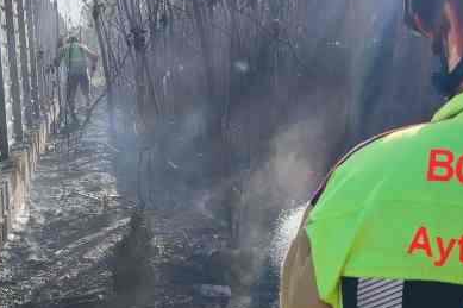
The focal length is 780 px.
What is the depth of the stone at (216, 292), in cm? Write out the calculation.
Edges: (197, 290), (231, 292)
Physical size: about 22.4 cm
Apparent size = sqrt((231 - 197)^2 + (292 - 290)^2) = 34 px
Distance from the camera = focal length * physical size / apparent size = 780 * 22.4 / 34 = 513.9 cm
